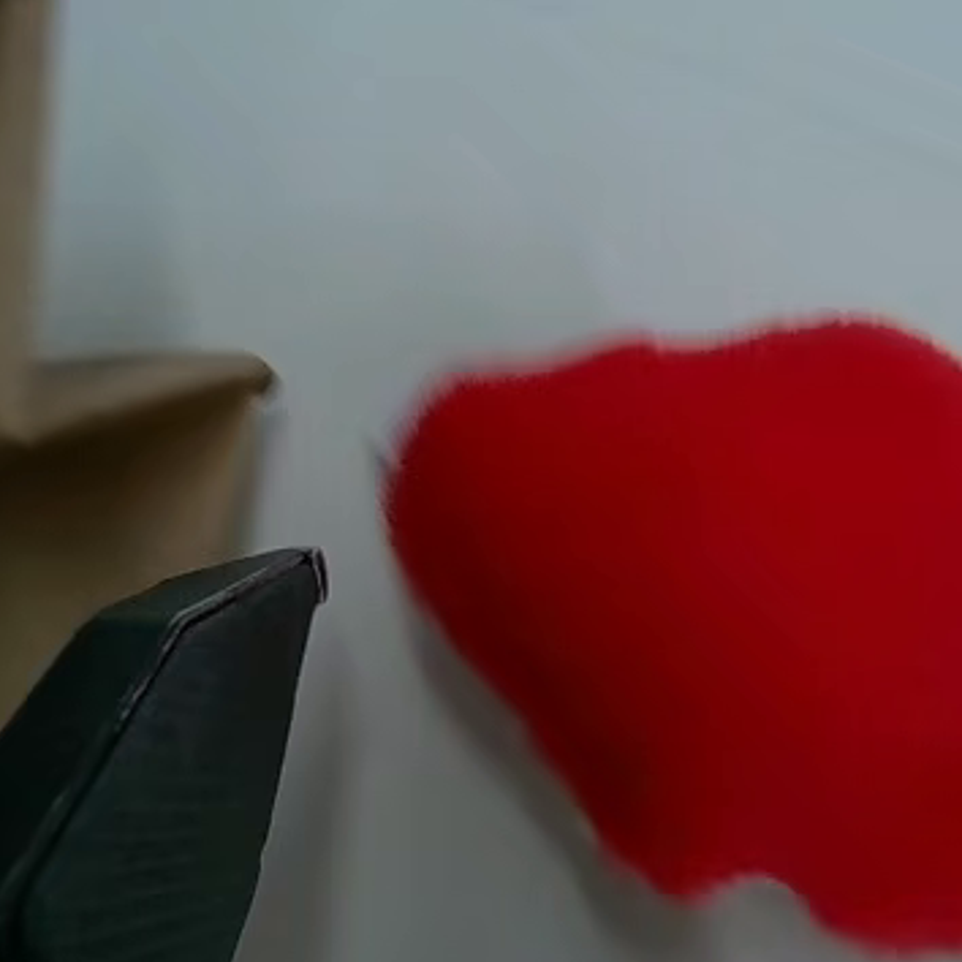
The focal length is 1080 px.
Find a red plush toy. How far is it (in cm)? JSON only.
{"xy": [773, 615], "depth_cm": 8.9}
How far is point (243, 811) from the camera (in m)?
0.082
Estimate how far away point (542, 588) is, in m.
0.095
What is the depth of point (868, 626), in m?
0.088
